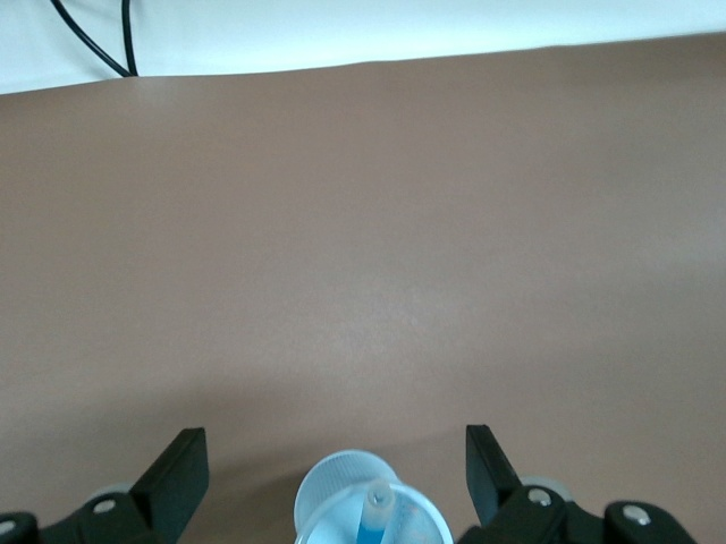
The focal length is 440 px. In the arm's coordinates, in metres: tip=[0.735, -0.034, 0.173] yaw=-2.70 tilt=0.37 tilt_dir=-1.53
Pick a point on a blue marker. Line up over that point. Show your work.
Blue marker: at (371, 516)
Going straight down, the gripper lands at: (315, 403)
Offset right in the image ≈ 0.025 m
Offset up in the image ≈ -0.054 m
Image right, in the arm's axes = (cos(yaw), sin(yaw)) = (cos(-2.70), sin(-2.70)) = (-0.904, -0.427)
Image up, in the arm's axes = (-sin(yaw), cos(yaw)) = (0.427, -0.904)
Move = offset right × image right + offset up × image up = 0.025 × (-0.904, -0.427) + (-0.054) × (0.427, -0.904) = (-0.046, 0.038) m
New position = tip + move = (0.735, -0.034) + (-0.046, 0.038) = (0.689, 0.004) m
Distance to move = √((-0.046)² + 0.038²) = 0.060 m
Already lined up (within 0.02 m)? 0.060 ≥ 0.02, so no
